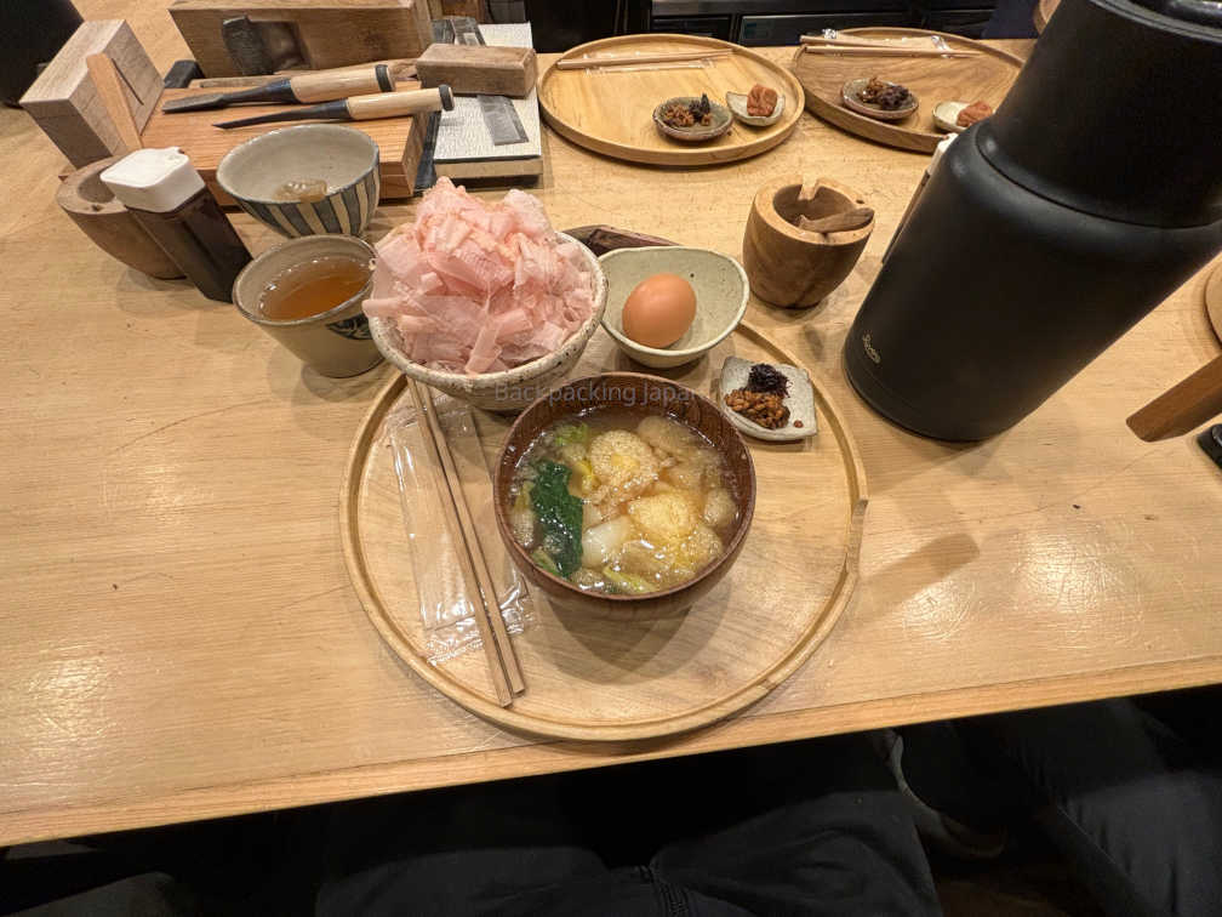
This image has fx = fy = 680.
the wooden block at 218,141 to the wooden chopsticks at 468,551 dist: 0.45 meters
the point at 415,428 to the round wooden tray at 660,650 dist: 0.21 meters
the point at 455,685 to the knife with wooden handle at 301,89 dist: 0.54 meters
